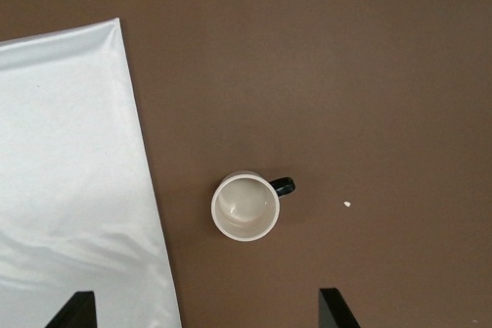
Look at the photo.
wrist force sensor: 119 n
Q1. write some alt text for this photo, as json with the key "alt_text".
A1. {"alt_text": "view from above of a white mug with a black handle on a brown surface, beside a shiny white cloth-like sheet"}

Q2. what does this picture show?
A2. a white mug with a black handle sits on a plain brown surface, with a shiny white sheet of material to the left and two dark gripper fingers at the bottom edge.

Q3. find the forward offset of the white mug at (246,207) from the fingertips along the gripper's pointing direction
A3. 0.438 metres.

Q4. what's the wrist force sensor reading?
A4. 119 n

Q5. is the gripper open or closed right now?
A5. the gripper is open, with its two dark fingers spread well apart.

